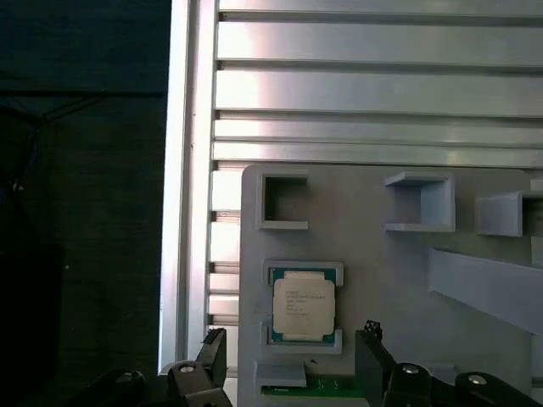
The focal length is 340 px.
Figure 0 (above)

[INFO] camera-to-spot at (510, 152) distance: 33.3 centimeters
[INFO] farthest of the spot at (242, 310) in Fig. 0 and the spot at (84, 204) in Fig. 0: the spot at (84, 204) in Fig. 0
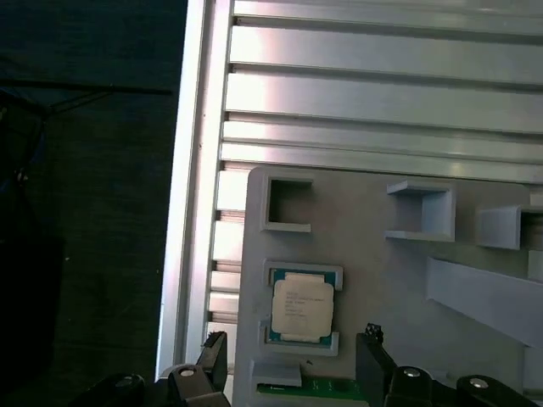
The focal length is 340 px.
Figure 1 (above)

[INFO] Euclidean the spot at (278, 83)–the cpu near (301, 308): 17.5 centimeters
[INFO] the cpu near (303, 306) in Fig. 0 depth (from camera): 28.8 centimeters
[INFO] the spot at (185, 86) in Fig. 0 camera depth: 33.7 centimeters
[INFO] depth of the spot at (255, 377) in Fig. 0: 31.4 centimeters
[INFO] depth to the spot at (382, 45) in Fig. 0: 33.9 centimeters
